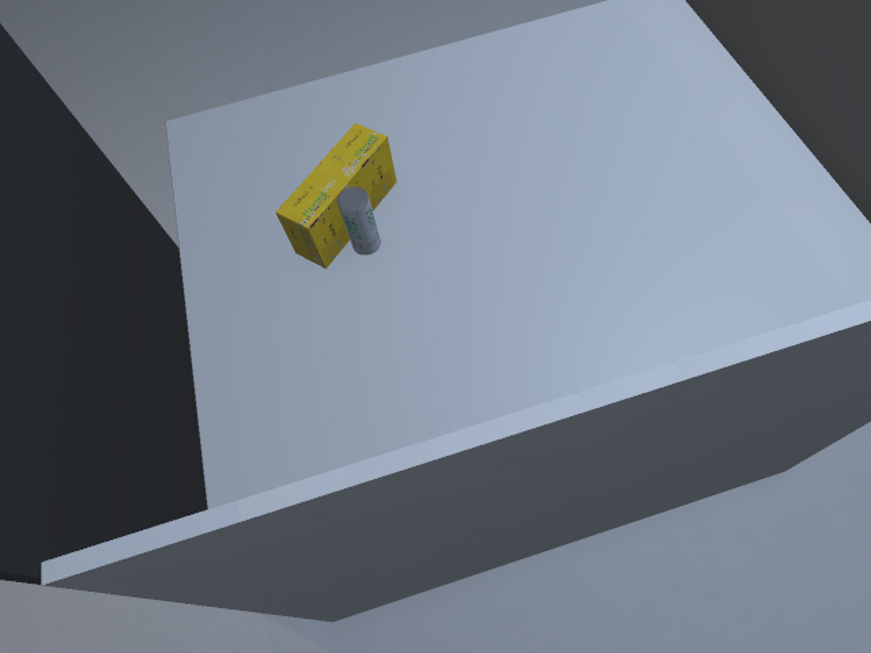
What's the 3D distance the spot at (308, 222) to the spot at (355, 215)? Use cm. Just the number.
8.0
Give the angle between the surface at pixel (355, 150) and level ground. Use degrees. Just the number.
0
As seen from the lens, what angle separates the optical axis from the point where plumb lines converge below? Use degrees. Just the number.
28
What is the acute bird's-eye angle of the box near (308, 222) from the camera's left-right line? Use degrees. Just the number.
58
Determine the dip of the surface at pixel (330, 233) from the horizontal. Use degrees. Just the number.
90
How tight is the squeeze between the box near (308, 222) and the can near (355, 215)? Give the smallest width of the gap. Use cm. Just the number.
0.8
